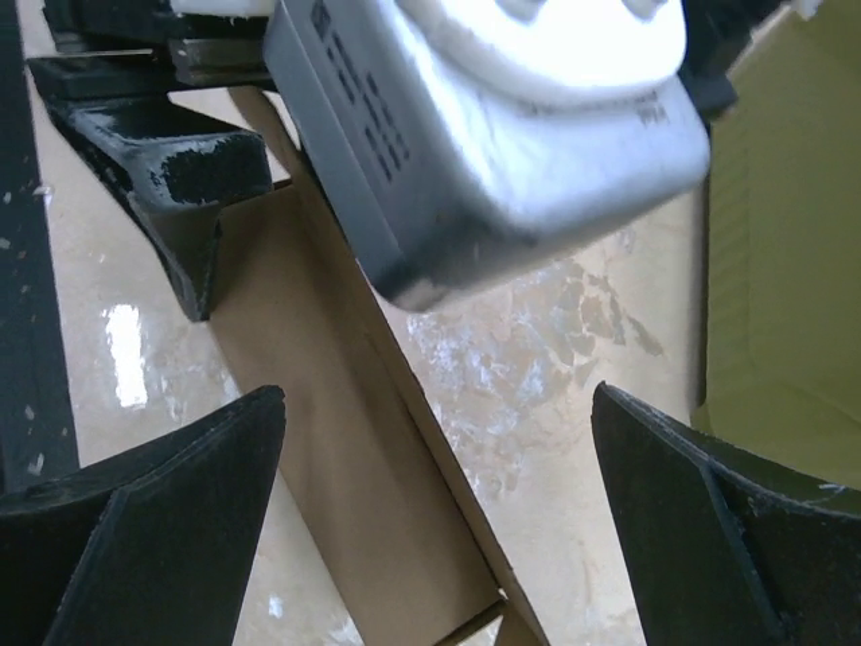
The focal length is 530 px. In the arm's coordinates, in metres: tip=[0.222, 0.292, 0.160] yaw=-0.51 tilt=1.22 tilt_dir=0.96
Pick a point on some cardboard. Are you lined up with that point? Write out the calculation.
Cardboard: pixel (417, 564)
Going straight down, the gripper lands at: (436, 394)
Error right in the image ~ 0.006 m (as if seen from straight overhead; perspective puts the point's pixel left of the landing spot)
Error up in the image ~ -0.047 m
Image right, in the arm's axes = (cos(yaw), sin(yaw)) = (cos(-0.51), sin(-0.51)) = (0.873, -0.488)
Image up, in the arm's axes = (-sin(yaw), cos(yaw)) = (0.488, 0.873)
Move = error right * image right + error up * image up = 0.006 * (0.873, -0.488) + (-0.047) * (0.488, 0.873) = (-0.018, -0.044) m
Goal = tip + move = (0.222, 0.292) + (-0.018, -0.044) = (0.204, 0.248) m
Length of the move = sqrt((-0.018)**2 + (-0.044)**2) = 0.048 m
Lined up (within 0.02 m)? 0.048 >= 0.02, so no
